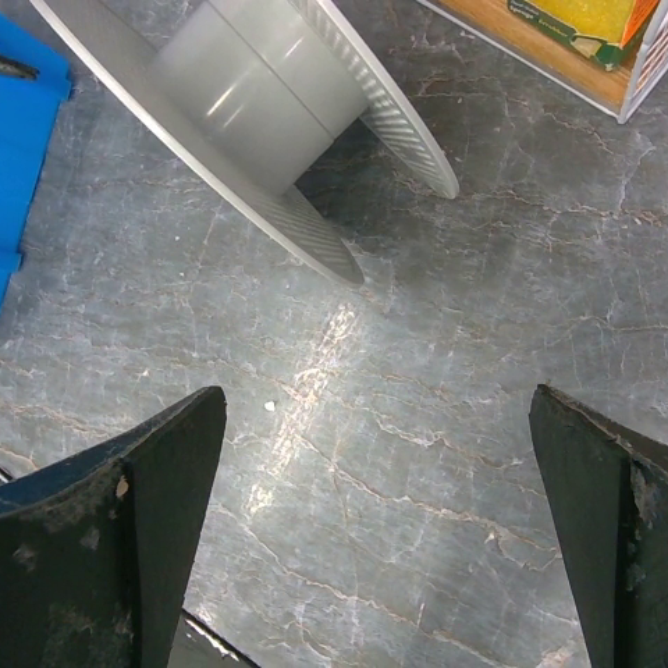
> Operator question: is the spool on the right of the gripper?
no
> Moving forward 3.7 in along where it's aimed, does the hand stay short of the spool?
yes
